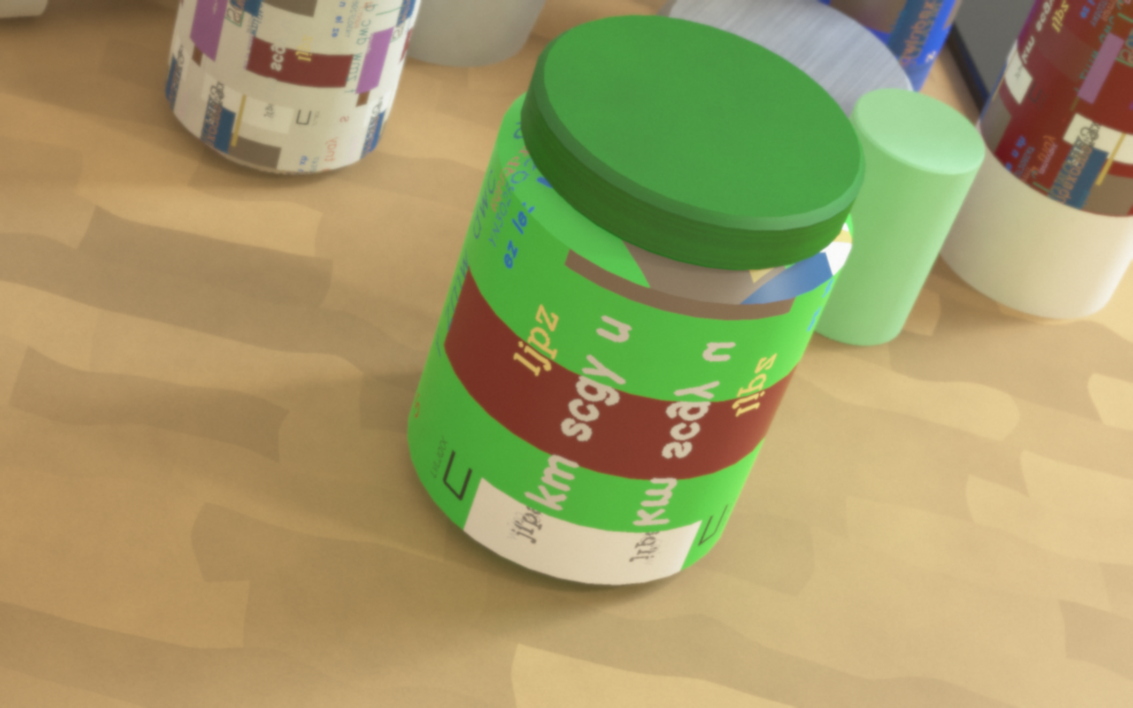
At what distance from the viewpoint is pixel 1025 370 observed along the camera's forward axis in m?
0.68

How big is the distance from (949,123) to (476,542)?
0.614 feet

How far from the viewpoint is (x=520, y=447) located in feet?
1.76

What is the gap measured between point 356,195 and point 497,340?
0.14 metres

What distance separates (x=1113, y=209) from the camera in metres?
0.68

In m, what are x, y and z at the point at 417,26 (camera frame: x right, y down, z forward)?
(-0.045, -0.099, 0.706)

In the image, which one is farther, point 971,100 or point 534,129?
point 971,100

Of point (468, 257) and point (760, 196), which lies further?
point (468, 257)

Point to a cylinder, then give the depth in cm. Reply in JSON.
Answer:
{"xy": [898, 210], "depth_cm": 63.4}

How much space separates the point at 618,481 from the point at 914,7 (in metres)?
0.27

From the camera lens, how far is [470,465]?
54.8cm

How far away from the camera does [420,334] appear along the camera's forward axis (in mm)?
617

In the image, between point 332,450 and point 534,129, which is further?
point 332,450

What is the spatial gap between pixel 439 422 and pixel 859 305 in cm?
15.5

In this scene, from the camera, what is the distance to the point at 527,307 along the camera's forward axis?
1.693 ft

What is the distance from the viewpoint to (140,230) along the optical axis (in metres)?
0.62

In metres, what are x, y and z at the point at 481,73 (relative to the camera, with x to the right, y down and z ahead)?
(-0.026, -0.086, 0.718)

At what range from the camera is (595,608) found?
55.9 cm
